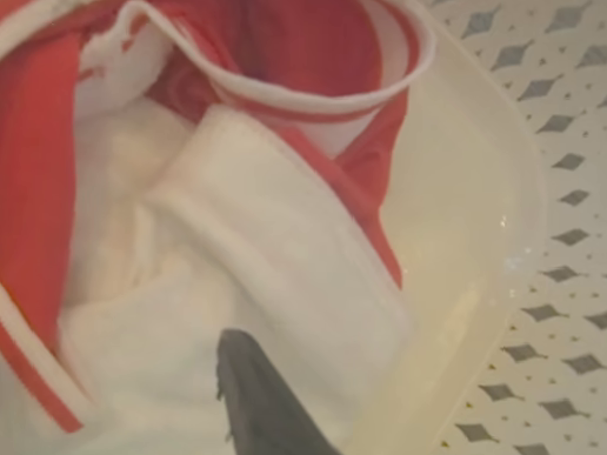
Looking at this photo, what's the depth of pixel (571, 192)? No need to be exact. Pixel (571, 192) sits about 17 cm away.
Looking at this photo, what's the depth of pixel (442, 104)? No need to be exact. Pixel (442, 104) sits about 17 cm away.
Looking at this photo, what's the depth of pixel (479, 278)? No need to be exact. Pixel (479, 278) sits about 18 cm away.
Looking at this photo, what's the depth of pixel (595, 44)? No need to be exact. Pixel (595, 44) sits about 14 cm away.
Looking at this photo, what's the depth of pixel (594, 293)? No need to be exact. Pixel (594, 293) sits about 16 cm away.
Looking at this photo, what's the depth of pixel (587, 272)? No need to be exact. Pixel (587, 272) sits about 16 cm away.
